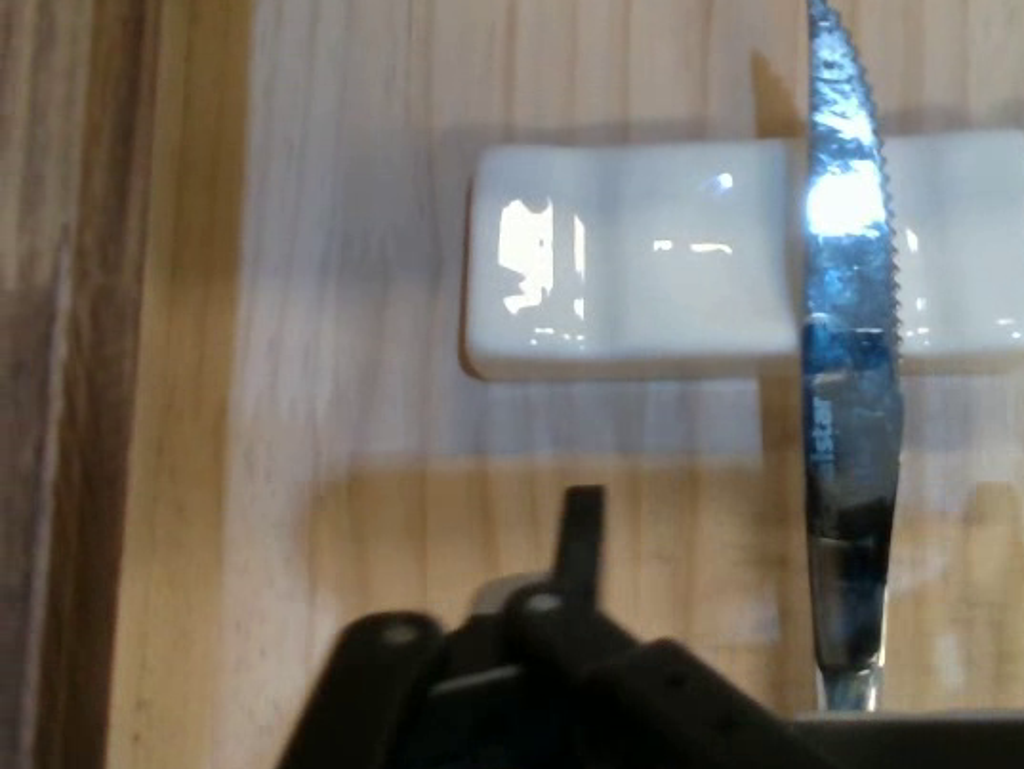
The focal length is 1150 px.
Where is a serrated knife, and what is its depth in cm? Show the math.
Pixel: (849, 308)
Opposite edges: (802, 347), (897, 344)
Apparent size = √((897 - 802)² + (347 - 344)²) = 95 px
True size ≈ 1.7 cm
Distance = focal length × true size / apparent size = 1150 × 1.7 / 95 = 20.6 cm
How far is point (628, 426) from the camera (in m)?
0.226
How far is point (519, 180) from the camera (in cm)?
21.3
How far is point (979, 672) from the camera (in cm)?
21.7
